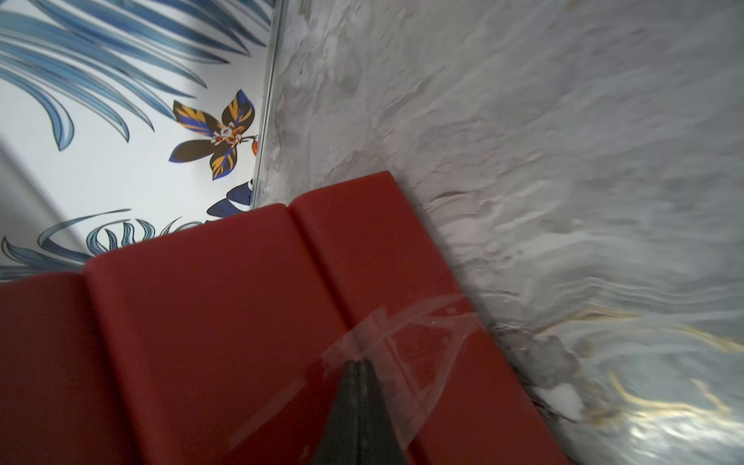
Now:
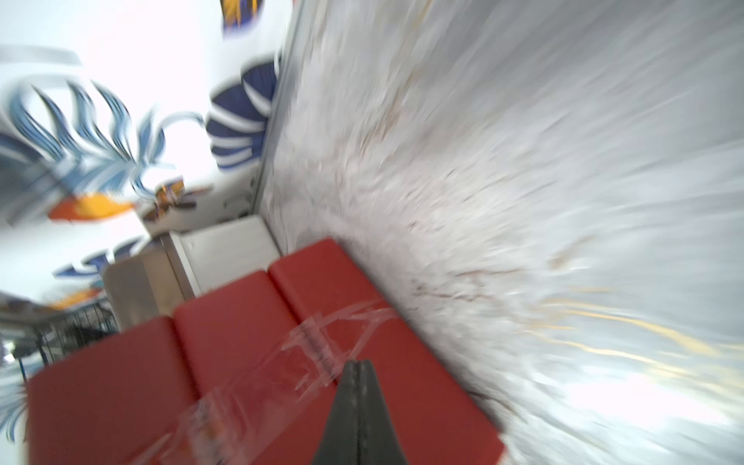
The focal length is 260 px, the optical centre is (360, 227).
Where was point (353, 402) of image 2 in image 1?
on the gripper
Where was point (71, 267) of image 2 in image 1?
hidden
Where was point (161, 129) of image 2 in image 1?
hidden
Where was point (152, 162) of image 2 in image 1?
hidden
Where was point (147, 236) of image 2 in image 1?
hidden
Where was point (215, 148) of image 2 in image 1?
hidden
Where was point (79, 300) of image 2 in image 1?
hidden
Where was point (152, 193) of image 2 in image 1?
hidden
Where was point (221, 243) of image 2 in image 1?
hidden
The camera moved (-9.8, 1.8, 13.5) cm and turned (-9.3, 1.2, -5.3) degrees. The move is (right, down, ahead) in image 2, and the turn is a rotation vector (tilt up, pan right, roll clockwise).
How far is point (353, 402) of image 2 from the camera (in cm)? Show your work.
In image 1: it moves with the camera, so can't triangulate
Depth ≈ 7.2 cm
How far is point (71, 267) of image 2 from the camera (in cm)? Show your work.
In image 1: hidden, so can't triangulate
Depth ≈ 42.7 cm
